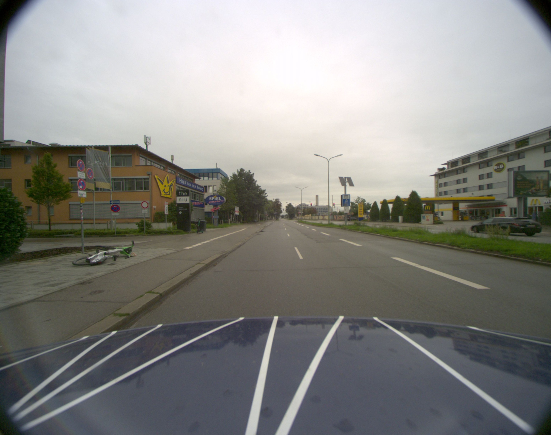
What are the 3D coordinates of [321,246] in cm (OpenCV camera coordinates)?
(242, 147, 1049)

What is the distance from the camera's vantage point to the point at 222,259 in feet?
26.4

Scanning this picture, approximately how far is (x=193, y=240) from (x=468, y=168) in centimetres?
7188

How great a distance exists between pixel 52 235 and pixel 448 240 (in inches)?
1005

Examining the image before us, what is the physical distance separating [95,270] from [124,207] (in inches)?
910

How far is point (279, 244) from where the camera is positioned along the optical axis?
1178 centimetres

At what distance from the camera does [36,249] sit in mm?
9439

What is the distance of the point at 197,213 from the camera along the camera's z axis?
3702cm

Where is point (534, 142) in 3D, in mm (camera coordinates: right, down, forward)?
(53189, -15856, 39884)

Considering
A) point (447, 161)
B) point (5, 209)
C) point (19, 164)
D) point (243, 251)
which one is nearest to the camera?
point (5, 209)

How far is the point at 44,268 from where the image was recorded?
5604 millimetres

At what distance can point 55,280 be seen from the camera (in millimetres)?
4733

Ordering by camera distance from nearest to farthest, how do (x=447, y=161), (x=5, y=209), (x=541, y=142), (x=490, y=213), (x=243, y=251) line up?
(x=5, y=209) < (x=243, y=251) < (x=541, y=142) < (x=490, y=213) < (x=447, y=161)

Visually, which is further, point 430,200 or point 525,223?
point 430,200

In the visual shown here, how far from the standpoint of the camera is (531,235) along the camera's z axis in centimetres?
1461

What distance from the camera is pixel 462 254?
7.54 meters

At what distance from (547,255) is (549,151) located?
56.1 metres

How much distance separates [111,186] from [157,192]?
9.66 m

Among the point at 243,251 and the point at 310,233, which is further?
the point at 310,233

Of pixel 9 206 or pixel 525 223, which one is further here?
pixel 525 223

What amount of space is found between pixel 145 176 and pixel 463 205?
75.0 meters

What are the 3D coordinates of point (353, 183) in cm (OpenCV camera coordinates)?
(962, -451, 2409)

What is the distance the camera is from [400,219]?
39134mm
